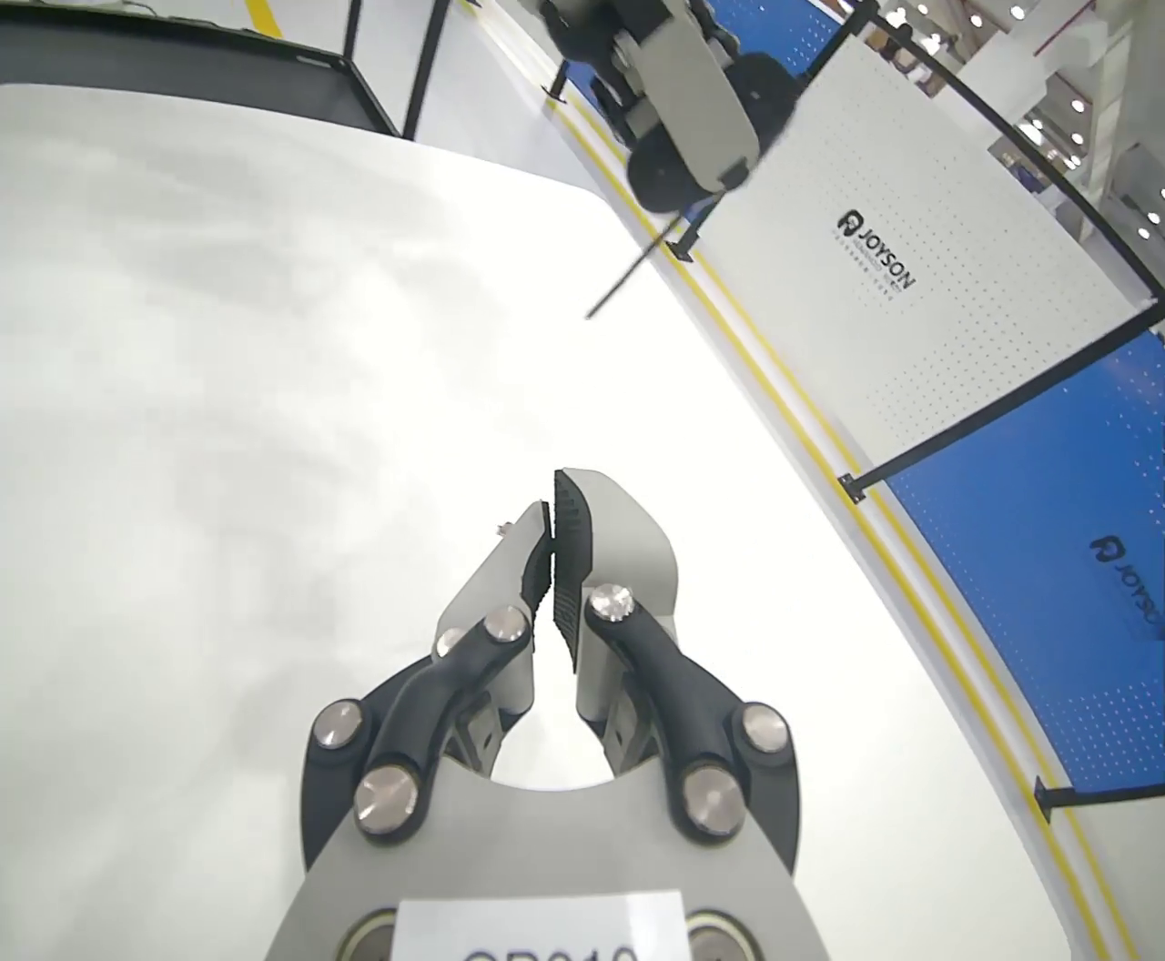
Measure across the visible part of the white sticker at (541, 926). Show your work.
Real size ≈ 3.2 cm
Endpoints: (395, 926), (685, 926)
Apparent size = 685 − 395 = 290 px
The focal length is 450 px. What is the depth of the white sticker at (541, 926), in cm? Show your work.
Distance from the camera = focal length × real size / apparent size = 450 × 3.2 / 290 = 5.0 cm
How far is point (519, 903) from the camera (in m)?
0.05
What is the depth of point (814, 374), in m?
1.37
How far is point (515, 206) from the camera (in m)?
0.45
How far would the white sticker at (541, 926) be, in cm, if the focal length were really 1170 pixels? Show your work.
Distance from the camera = focal length × real size / apparent size = 1170 × 3.2 / 290 = 12.9 cm
